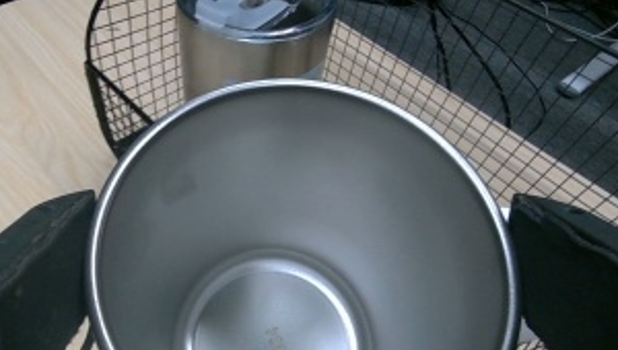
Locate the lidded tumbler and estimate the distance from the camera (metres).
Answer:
(256, 21), 0.225 metres

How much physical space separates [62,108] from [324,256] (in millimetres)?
365

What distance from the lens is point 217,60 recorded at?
8.82 inches

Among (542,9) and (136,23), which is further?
(542,9)

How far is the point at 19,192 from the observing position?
0.329 meters

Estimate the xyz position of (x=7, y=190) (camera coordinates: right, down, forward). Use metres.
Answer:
(-0.238, 0.012, 0.328)

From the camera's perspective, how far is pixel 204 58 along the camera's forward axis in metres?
0.227

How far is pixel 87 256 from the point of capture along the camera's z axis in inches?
2.97

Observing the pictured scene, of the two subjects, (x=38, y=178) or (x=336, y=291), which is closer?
(x=336, y=291)

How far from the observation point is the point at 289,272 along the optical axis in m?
0.119

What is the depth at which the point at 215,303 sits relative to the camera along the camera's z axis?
111 millimetres

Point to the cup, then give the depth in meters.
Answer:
[277,326], 0.111 meters

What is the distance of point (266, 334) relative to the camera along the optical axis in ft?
0.359

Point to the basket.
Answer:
(122, 89)

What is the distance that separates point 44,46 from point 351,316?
461 millimetres

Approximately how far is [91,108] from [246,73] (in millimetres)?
238

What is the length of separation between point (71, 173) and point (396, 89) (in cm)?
32.3

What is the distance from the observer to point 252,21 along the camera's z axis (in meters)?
0.223

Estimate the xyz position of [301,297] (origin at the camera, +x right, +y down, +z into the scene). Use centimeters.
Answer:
(-0.2, 3.2, 11.6)

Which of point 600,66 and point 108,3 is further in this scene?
point 600,66
